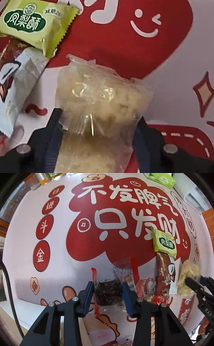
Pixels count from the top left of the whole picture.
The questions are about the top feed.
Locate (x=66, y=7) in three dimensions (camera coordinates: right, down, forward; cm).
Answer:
(-3.3, -6.5, 14.4)

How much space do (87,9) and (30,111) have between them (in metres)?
0.100

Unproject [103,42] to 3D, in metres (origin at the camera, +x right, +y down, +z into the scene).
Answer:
(-0.003, -0.035, 0.146)

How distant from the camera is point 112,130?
116mm

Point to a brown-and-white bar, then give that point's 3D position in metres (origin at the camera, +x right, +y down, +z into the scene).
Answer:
(9, 85), at (-0.072, 0.001, 0.127)

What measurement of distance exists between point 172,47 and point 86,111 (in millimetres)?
82

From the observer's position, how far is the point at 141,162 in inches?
3.47

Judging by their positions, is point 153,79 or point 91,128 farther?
point 153,79

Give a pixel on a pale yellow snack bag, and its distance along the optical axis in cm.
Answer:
(102, 92), 11.9 cm

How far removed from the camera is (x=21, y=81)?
12.8 cm

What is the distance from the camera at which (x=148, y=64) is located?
0.140 meters

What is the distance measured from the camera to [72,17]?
148mm

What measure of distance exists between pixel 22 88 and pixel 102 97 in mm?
60

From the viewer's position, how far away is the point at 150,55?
141mm

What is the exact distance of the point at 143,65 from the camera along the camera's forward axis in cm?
14.1

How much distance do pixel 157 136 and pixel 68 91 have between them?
0.063 meters

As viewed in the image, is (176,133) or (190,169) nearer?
(190,169)

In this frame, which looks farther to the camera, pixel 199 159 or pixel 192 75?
pixel 192 75

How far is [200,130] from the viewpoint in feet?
0.427

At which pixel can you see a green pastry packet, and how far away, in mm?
[36, 24], 136 mm
